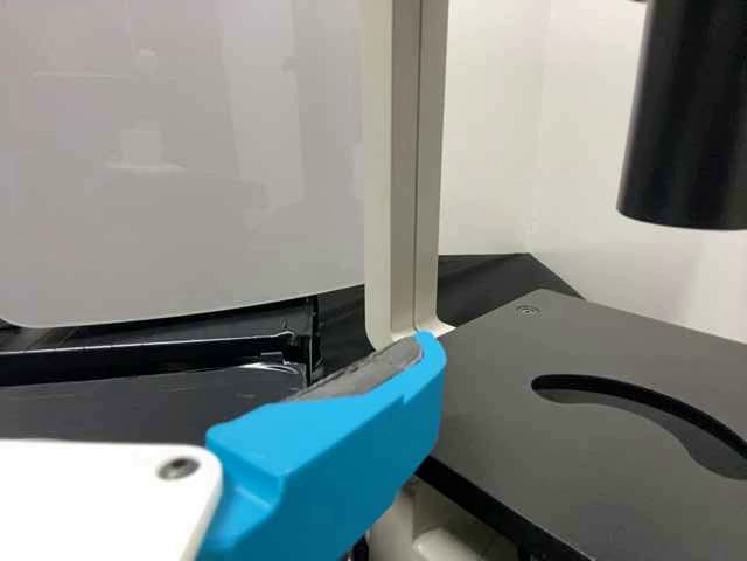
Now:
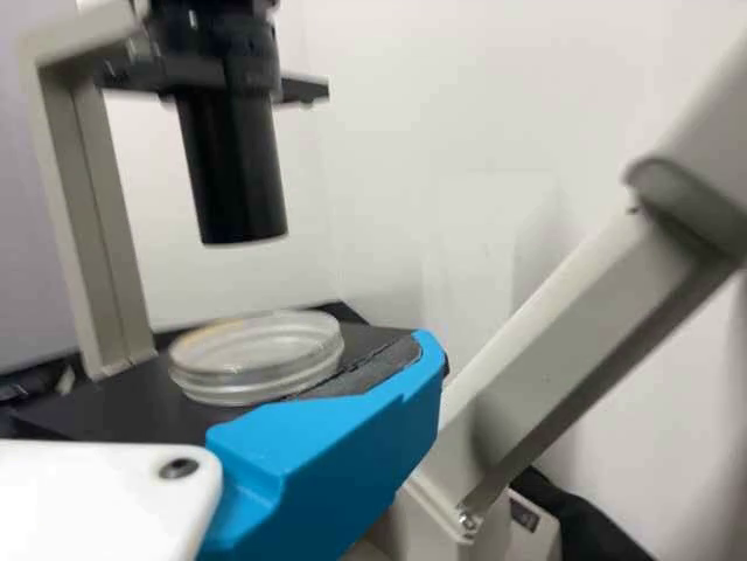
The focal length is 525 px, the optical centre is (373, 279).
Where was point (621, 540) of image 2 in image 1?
out of view
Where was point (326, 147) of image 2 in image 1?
[556, 82]
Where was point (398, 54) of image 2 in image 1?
out of view
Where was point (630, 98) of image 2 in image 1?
out of view
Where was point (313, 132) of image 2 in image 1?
[541, 62]
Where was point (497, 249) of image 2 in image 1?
out of view
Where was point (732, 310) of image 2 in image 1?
out of view
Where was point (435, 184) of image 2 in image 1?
out of view
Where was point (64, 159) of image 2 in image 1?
[400, 81]
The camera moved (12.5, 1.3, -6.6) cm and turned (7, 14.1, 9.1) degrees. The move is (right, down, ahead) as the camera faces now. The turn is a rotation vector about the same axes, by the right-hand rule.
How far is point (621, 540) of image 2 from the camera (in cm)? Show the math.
In image 1: out of view, so can't triangulate
Depth by eye ≈ 35.2 cm
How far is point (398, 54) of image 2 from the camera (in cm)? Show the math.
In image 1: out of view, so can't triangulate
Depth by eye ≈ 61.7 cm
